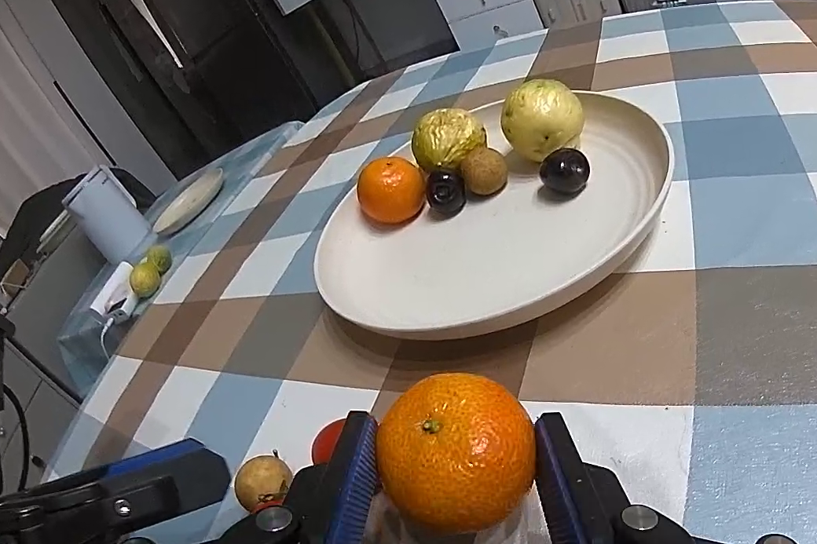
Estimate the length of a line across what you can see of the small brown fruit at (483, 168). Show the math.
Real span ≈ 2.8 cm
Opposite edges: (476, 148), (493, 193)
Span in pixels = √((493 - 476)² + (193 - 148)²) = 48 px
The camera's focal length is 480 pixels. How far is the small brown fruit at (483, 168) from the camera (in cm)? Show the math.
Depth = focal length · real span / span in pixels = 480 · 2.8 / 48 = 28.0 cm
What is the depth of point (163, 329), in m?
0.365
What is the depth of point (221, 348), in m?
0.297
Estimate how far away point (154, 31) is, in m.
1.936
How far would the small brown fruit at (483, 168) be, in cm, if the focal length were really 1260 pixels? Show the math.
Depth = focal length · real span / span in pixels = 1260 · 2.8 / 48 = 73.5 cm
